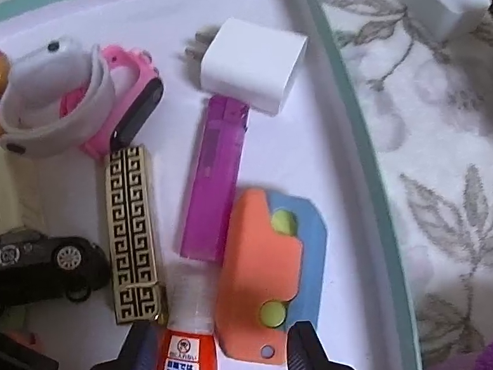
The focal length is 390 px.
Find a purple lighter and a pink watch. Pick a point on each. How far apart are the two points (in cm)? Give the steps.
Purple lighter: pixel (212, 188), depth ≈ 17.5 cm
Pink watch: pixel (135, 102), depth ≈ 17.8 cm
Gap in the image plane ≈ 5.7 cm
Depth gap = 17.8 - 17.5 = 0.3 cm
Distance = √(gap in the image plane² + depth gap²) = √(5.7² + 0.3²) = 5.7 cm
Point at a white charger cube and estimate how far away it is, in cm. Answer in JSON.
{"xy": [248, 65], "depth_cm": 17.0}
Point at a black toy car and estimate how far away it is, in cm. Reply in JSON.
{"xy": [22, 266], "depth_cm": 14.1}
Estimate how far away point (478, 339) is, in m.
0.157
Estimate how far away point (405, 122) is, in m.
0.188
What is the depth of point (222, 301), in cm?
15.3
